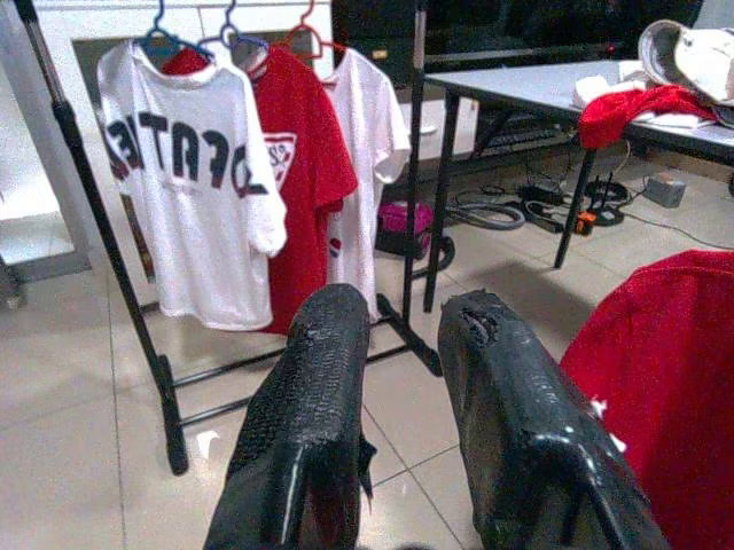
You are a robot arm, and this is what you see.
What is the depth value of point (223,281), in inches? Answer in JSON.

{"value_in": 37.6}

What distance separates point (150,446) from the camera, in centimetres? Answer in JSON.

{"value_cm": 102.4}

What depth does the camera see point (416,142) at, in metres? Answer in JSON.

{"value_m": 1.062}

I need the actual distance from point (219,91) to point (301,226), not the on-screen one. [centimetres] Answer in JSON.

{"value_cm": 27.1}

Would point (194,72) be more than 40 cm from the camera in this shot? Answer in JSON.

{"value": true}

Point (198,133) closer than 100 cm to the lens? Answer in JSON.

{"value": true}

